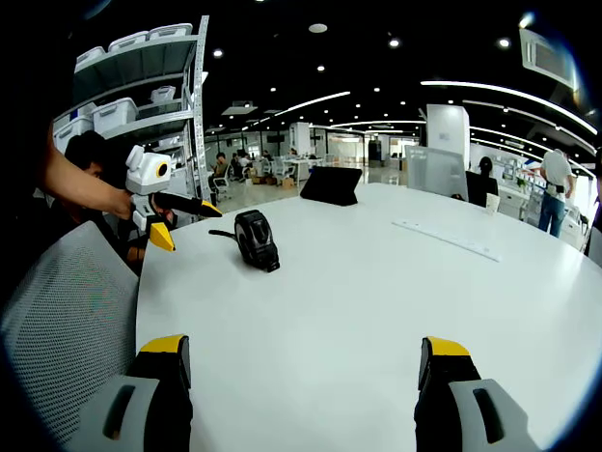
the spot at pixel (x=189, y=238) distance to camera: 49 centimeters
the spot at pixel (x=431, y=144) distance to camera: 349 centimeters
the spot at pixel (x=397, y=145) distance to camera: 456 centimeters
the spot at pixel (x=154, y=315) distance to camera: 22 centimeters
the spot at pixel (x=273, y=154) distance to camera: 520 centimeters
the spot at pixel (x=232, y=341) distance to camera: 18 centimeters
